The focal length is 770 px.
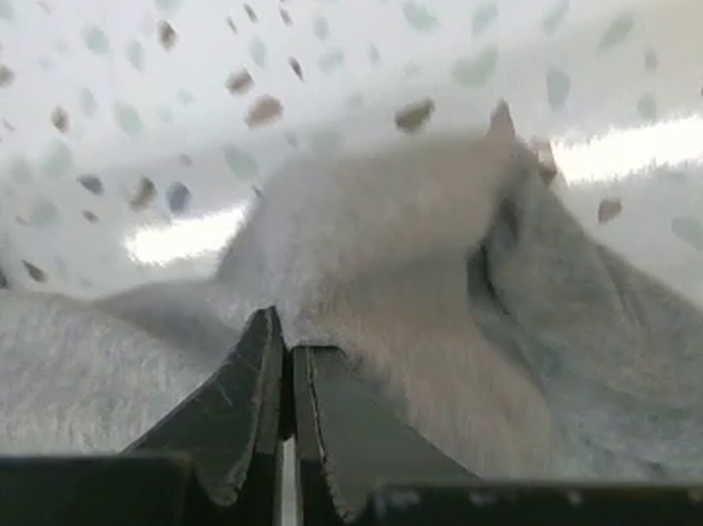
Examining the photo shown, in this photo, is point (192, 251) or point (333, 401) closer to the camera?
point (333, 401)

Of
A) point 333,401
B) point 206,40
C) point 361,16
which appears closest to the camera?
point 333,401

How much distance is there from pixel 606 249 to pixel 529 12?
4.22 inches

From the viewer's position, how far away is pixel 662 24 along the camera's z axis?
31.9cm

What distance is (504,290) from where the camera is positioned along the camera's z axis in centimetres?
32.0

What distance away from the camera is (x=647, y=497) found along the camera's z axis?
3.4cm

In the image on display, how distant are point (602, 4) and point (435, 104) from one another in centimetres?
8.0

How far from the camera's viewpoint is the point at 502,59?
34.1 centimetres

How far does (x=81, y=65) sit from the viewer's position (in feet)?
1.366

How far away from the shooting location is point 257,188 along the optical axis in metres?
0.384

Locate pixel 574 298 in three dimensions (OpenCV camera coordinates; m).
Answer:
(0.089, 0.014, 0.318)

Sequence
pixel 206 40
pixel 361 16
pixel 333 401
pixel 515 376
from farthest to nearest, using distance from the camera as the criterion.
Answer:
pixel 206 40 > pixel 361 16 > pixel 515 376 > pixel 333 401

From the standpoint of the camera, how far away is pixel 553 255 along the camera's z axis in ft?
1.049

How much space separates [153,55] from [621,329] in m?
0.267

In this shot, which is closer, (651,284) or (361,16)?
(651,284)

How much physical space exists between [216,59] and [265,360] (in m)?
0.307

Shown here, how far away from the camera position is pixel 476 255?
1.063ft

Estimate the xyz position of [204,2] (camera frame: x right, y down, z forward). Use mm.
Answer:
(-76, -135, 389)

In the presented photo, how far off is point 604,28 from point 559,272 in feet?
0.345

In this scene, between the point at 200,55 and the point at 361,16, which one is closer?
the point at 361,16

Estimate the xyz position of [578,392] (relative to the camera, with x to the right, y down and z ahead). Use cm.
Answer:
(9.0, 5.1, 31.5)

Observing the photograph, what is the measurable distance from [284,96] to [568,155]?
137 mm

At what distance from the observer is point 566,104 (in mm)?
333
